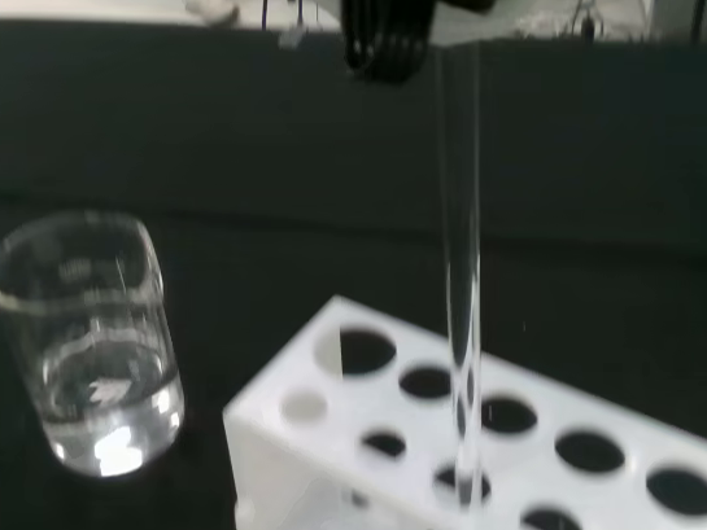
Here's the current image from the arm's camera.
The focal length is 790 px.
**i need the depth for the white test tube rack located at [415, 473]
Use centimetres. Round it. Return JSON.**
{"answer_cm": 25}

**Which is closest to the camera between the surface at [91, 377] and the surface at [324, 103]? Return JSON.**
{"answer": "surface at [91, 377]"}

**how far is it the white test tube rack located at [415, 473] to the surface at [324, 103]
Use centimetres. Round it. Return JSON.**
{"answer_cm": 46}

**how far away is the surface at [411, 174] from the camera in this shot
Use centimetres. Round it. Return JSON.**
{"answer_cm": 56}

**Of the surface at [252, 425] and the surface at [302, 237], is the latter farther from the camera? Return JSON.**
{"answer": true}

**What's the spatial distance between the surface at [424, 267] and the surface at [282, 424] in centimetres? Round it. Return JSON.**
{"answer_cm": 23}

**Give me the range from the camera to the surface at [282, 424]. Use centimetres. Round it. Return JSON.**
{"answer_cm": 27}

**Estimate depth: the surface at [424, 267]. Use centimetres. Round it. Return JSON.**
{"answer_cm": 48}

